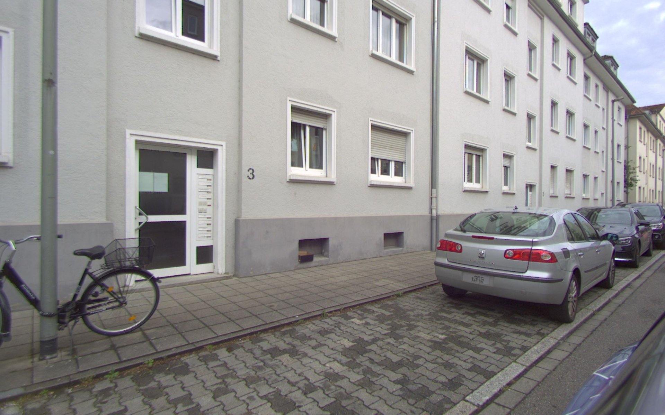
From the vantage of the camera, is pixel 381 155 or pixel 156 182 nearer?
pixel 156 182

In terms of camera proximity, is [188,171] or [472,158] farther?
[472,158]

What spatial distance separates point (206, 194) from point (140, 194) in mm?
1050

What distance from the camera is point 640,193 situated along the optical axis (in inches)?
1372

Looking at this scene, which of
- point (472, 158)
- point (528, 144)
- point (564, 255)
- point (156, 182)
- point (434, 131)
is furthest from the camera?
point (528, 144)

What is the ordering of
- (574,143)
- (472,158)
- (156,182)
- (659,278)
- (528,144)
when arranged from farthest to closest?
1. (574,143)
2. (528,144)
3. (472,158)
4. (659,278)
5. (156,182)

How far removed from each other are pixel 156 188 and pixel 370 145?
490cm

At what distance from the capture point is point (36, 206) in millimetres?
4368

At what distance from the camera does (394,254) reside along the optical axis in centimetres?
883

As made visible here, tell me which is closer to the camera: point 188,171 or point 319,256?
point 188,171

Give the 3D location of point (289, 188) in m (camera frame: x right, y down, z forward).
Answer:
(-0.78, -0.29, 6.87)

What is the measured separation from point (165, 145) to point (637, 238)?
10.5 m

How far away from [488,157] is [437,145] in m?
3.17

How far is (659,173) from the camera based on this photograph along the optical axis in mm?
44060

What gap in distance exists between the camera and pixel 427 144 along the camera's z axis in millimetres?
10002

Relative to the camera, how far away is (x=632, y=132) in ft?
114

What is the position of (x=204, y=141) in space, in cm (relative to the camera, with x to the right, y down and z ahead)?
(-212, -102, 589)

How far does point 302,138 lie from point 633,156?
137 feet

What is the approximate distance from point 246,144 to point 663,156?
59.8 m

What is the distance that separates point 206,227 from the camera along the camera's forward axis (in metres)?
6.15

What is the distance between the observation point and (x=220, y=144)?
607 centimetres

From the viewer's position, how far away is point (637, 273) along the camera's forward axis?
7.40 metres

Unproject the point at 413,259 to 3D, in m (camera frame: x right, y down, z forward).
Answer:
(2.03, 1.29, 8.23)
